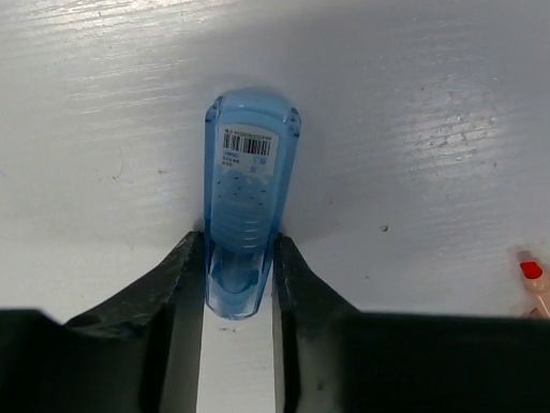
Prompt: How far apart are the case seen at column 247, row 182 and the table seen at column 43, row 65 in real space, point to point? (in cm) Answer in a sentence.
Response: Taking depth into account, the case seen at column 247, row 182 and the table seen at column 43, row 65 are 7 cm apart.

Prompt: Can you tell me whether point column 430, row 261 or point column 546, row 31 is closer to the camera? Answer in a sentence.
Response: Between point column 430, row 261 and point column 546, row 31, the one more in the foreground is point column 546, row 31.

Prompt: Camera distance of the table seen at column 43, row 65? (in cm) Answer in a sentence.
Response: The table seen at column 43, row 65 is at a depth of 12 cm.

